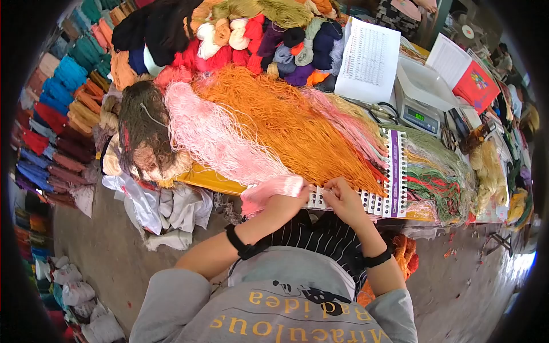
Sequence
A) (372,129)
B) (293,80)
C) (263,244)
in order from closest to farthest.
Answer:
(263,244), (372,129), (293,80)

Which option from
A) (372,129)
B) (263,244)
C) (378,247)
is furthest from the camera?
(372,129)

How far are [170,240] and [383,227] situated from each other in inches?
52.50

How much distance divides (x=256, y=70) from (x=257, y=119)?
0.161 meters

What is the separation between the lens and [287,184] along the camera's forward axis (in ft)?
1.156

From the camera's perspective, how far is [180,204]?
825 mm

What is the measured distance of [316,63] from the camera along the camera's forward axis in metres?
0.440

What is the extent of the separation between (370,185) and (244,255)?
0.344 meters

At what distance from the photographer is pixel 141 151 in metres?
0.389

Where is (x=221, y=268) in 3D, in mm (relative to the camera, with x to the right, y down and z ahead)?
(-110, 190, 304)

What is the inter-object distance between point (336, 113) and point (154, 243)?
1.246 metres

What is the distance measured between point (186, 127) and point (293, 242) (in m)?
0.458

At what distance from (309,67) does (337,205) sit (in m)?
0.404

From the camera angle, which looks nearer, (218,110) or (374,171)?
(374,171)

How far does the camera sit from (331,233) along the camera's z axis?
514 millimetres

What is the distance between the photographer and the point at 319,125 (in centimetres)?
44.5

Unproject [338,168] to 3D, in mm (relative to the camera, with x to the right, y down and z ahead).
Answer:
(154, -14, 419)

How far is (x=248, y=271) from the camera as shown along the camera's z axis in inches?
14.84

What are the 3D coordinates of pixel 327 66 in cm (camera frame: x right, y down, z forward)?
(14.8, -31.6, 43.5)

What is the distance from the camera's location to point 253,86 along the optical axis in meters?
0.468

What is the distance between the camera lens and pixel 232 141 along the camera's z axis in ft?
1.576

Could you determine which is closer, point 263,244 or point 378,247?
point 378,247

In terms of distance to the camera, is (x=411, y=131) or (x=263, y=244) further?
(x=411, y=131)
